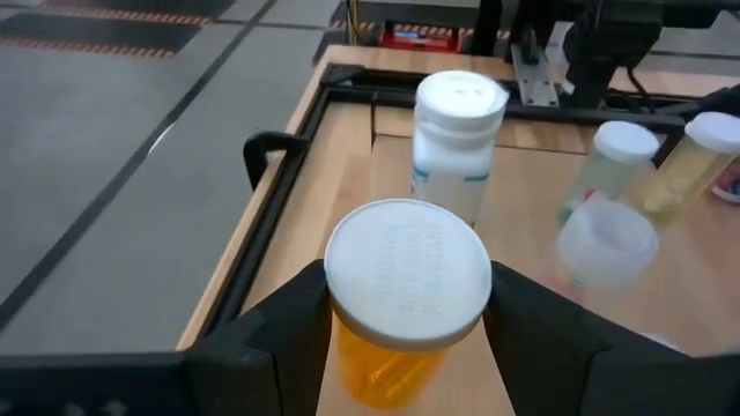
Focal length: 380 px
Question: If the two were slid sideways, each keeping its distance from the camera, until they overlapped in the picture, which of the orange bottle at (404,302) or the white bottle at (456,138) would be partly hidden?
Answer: The white bottle.

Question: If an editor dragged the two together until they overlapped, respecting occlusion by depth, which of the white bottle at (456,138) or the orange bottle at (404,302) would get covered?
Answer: The white bottle.

